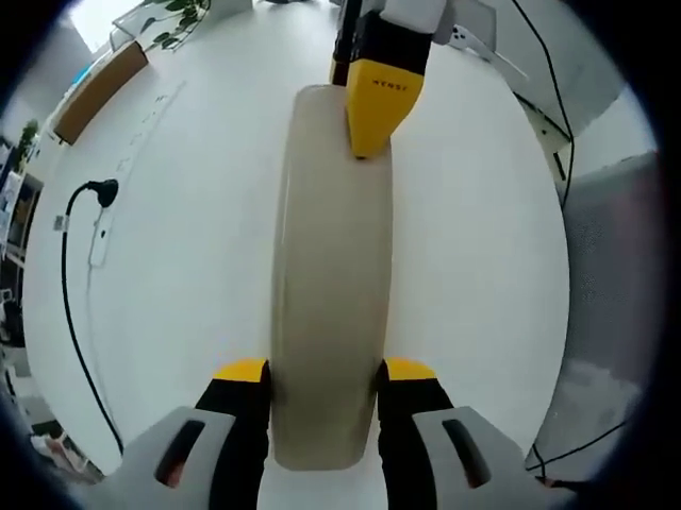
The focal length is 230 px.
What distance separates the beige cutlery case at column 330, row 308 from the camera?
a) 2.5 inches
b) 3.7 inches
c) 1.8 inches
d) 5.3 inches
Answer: b) 3.7 inches
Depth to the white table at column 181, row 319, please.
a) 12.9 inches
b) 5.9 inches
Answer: b) 5.9 inches
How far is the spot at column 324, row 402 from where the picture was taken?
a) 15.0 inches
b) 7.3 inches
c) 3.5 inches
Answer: c) 3.5 inches
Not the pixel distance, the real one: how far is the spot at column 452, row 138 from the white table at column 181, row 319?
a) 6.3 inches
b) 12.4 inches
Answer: b) 12.4 inches
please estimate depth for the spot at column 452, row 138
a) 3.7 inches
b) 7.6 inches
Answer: b) 7.6 inches
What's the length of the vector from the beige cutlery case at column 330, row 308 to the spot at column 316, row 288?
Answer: 0.4 inches
